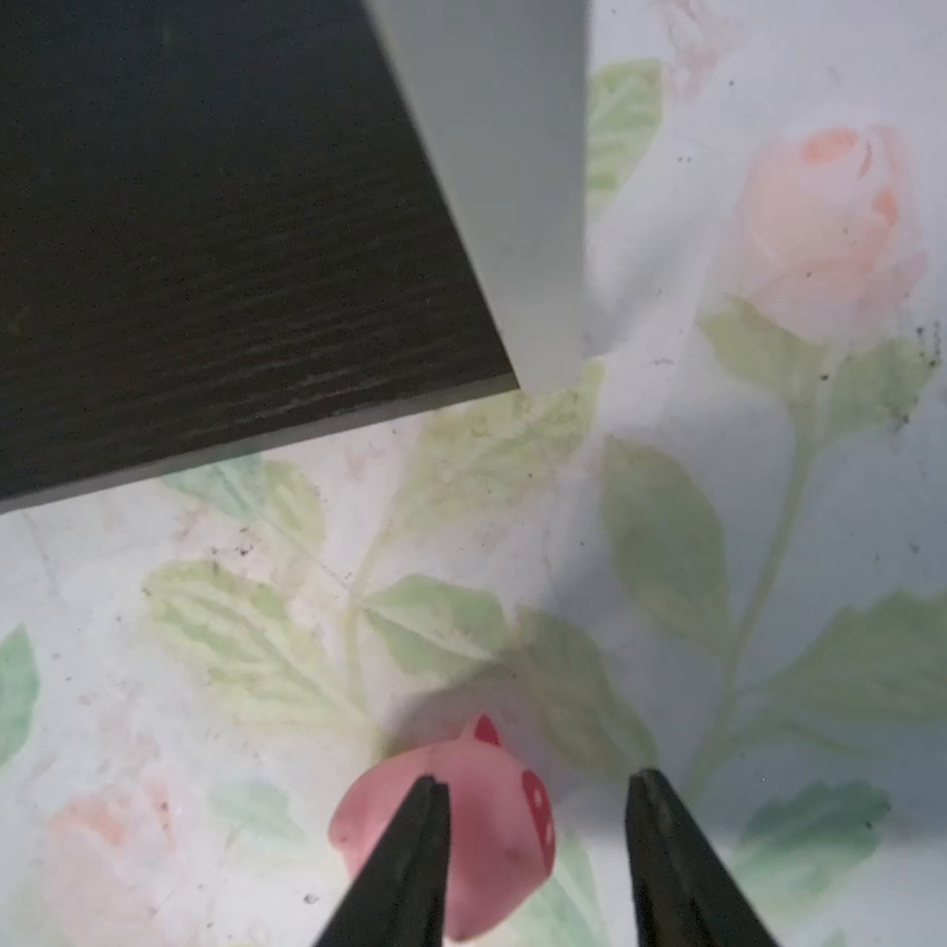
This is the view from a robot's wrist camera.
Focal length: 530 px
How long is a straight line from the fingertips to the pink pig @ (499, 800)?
0.5 cm
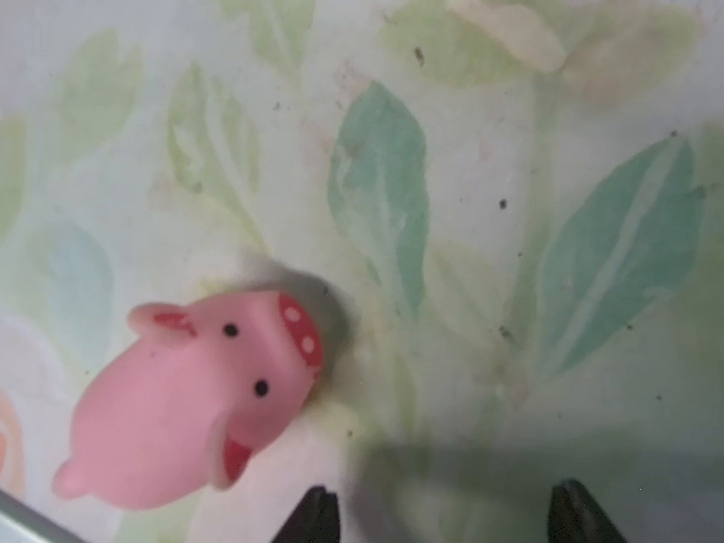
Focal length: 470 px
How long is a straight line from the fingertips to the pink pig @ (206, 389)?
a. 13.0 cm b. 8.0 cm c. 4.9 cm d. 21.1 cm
c
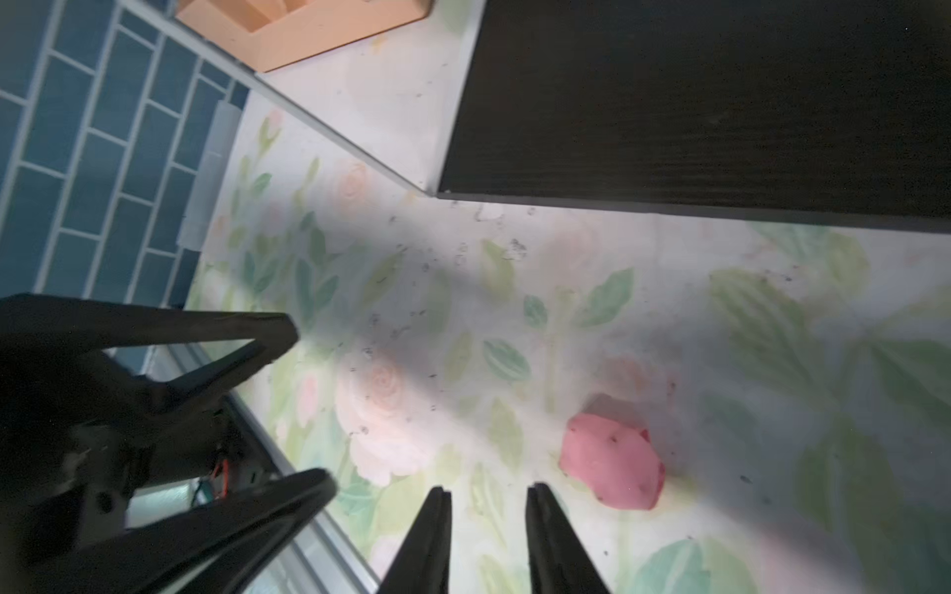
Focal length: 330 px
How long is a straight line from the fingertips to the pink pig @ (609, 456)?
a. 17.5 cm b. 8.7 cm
b
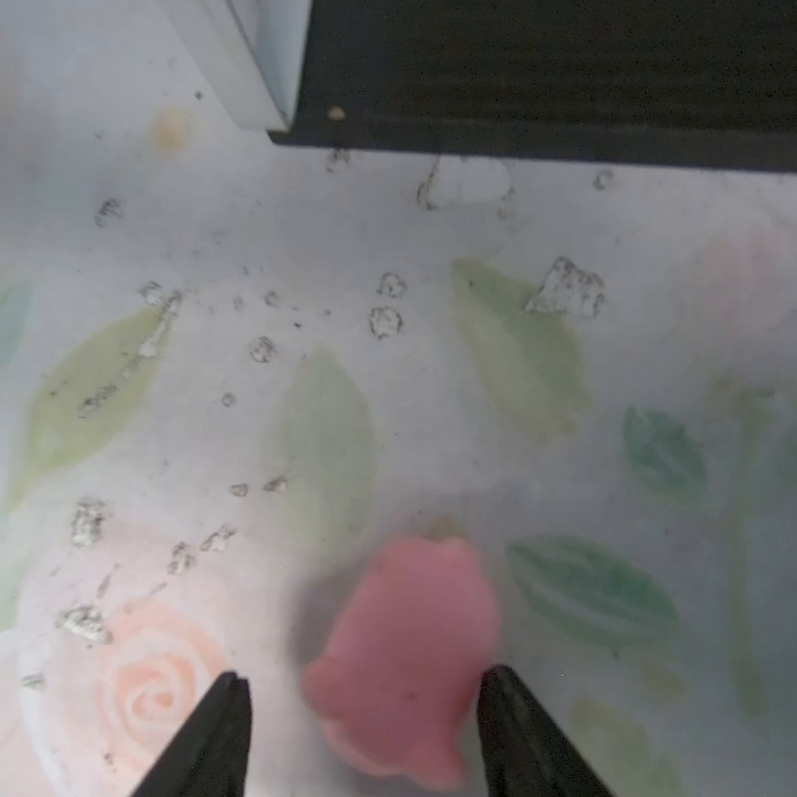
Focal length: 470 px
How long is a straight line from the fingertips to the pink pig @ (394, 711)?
1.1 cm
